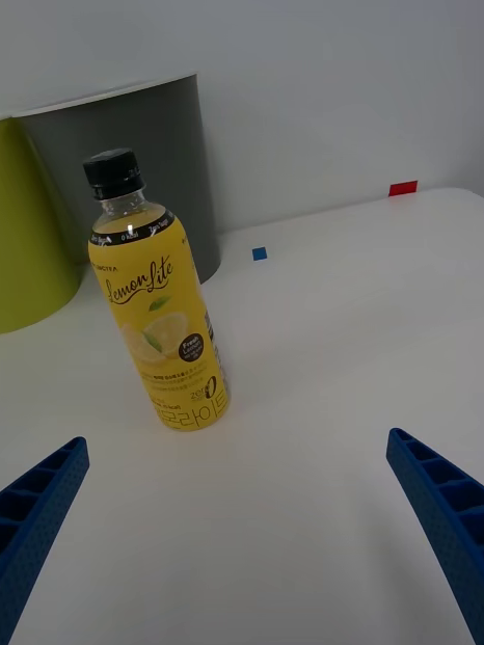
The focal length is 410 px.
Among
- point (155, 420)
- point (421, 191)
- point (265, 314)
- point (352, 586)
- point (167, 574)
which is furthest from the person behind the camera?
point (421, 191)

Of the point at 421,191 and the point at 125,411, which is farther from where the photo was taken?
the point at 421,191

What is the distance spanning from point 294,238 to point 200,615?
0.478 metres

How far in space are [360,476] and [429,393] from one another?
9.2 centimetres

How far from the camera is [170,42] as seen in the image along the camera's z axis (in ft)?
1.668

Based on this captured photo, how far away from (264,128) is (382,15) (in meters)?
0.194

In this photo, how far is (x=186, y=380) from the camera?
0.948 feet

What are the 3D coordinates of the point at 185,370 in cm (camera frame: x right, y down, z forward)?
(-3.9, 3.3, 28.4)

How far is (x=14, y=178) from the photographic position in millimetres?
447

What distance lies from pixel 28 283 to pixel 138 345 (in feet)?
0.994

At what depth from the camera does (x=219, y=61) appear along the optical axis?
52.7 centimetres

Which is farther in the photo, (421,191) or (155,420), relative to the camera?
(421,191)

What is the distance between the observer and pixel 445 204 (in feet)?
1.958

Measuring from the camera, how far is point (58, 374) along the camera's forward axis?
1.366 feet

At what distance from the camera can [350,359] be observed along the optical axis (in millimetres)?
355

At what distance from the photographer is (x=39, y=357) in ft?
1.475

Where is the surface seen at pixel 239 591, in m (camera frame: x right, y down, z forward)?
(-0.001, 0.146, 0.217)

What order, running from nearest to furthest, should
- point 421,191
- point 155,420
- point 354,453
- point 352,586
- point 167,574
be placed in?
1. point 352,586
2. point 167,574
3. point 354,453
4. point 155,420
5. point 421,191

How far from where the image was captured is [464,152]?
2.057 ft

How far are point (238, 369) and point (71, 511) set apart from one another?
0.174 m

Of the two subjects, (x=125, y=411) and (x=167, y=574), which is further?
(x=125, y=411)

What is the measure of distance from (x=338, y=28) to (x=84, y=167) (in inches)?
18.13

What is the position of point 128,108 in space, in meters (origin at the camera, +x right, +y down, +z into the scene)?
(-0.105, -0.197, 0.375)
